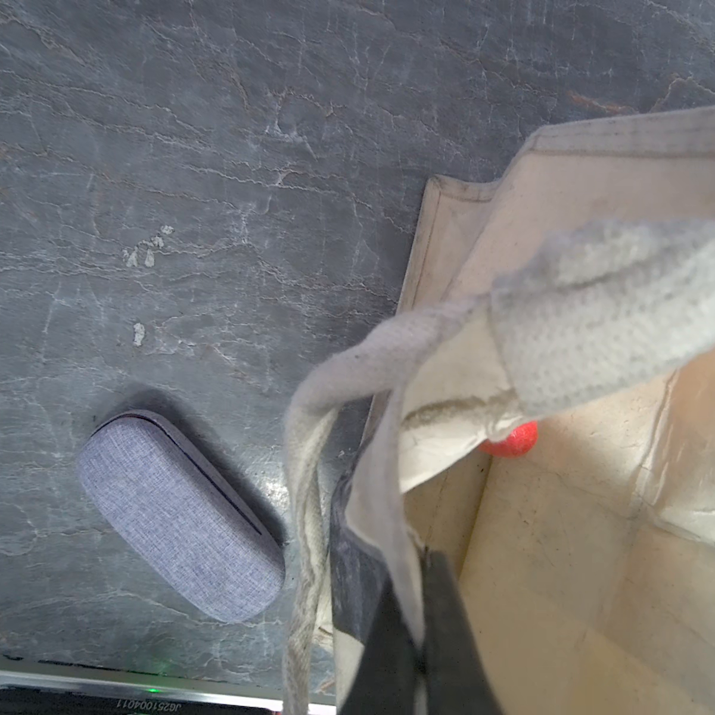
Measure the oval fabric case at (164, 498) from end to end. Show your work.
Physical size ≈ 15.9 cm
Opposite edges: (98, 428), (266, 606)
Size in the image = √((266 − 98)² + (606 − 428)²) = 245 px
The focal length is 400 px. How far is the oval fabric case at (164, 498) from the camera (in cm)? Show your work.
Depth = focal length × physical size ÷ size in the image = 400 × 15.9 ÷ 245 = 26.0 cm
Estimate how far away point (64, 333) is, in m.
0.26
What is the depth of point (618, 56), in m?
0.33
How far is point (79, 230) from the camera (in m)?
0.26
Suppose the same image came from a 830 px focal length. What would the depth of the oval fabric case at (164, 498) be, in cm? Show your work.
Depth = focal length × physical size ÷ size in the image = 830 × 15.9 ÷ 245 = 53.9 cm
